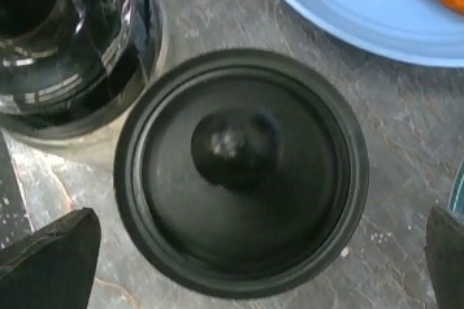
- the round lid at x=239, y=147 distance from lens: 4in
